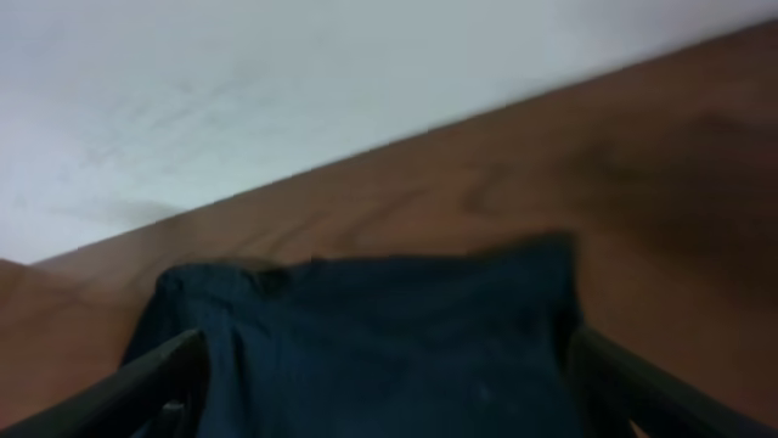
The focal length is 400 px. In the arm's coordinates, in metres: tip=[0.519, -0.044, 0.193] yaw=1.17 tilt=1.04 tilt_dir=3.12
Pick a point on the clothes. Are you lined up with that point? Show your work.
Clothes: pixel (389, 329)
Where the gripper would land if lowered vertically: (559, 406)
Gap right in the picture ≈ -0.120 m
Gap up in the picture ≈ 0.061 m
Picture right, in the arm's axes = (cos(yaw), sin(yaw)) = (cos(1.17), sin(1.17)) = (0.390, 0.921)
Picture up, in the arm's axes = (-sin(yaw), cos(yaw)) = (-0.921, 0.390)
Move = gap right · picture right + gap up · picture up = -0.120 · (0.390, 0.921) + 0.061 · (-0.921, 0.390) = (-0.103, -0.087) m
New position = tip + move = (0.519, -0.044) + (-0.103, -0.087) = (0.416, -0.131) m
Distance to move = √((-0.103)² + (-0.087)²) = 0.135 m
Lined up (within 0.02 m)? 0.135 ≥ 0.02, so no
